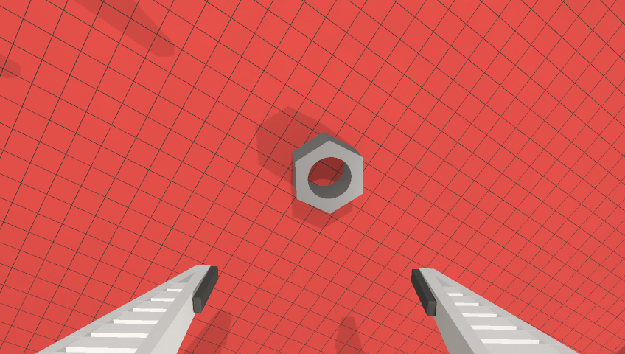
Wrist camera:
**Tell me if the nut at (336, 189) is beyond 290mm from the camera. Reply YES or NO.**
NO

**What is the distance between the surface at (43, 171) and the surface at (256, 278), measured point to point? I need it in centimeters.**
Best guess: 11.7cm.

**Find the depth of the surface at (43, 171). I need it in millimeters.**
Approximately 173mm.

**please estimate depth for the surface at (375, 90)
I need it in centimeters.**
18.1cm or so.

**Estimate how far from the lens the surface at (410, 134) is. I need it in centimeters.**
That's 19.1cm.

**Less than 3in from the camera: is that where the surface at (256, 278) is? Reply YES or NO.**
NO

